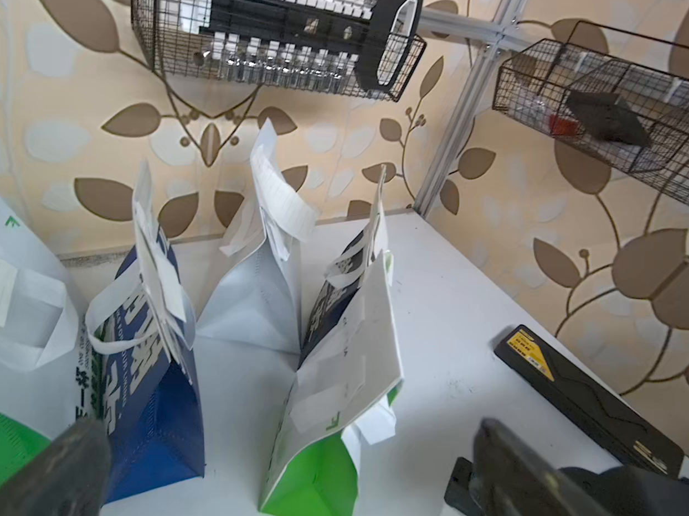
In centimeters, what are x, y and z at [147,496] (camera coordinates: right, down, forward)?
(-20.4, 22.9, 37.3)

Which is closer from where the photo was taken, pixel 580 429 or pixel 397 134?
pixel 580 429

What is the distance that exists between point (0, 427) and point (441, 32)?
82.8 cm

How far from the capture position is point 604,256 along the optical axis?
76.2 cm

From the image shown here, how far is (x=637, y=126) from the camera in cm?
56.4

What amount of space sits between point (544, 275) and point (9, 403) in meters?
0.893

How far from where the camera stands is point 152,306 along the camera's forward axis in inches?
10.45

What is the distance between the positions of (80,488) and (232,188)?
64.6 cm

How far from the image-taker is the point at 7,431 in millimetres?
264

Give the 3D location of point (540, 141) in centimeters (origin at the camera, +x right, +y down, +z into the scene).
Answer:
(39.1, -22.7, 80.9)

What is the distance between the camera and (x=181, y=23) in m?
0.338

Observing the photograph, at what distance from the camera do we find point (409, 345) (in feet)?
2.098

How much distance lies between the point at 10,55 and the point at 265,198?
0.357 m

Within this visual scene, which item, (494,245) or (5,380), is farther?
(494,245)

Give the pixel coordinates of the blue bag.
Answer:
(162, 413)

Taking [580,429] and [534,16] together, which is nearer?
[580,429]

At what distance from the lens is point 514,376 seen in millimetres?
664

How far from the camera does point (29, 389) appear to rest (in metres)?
0.271
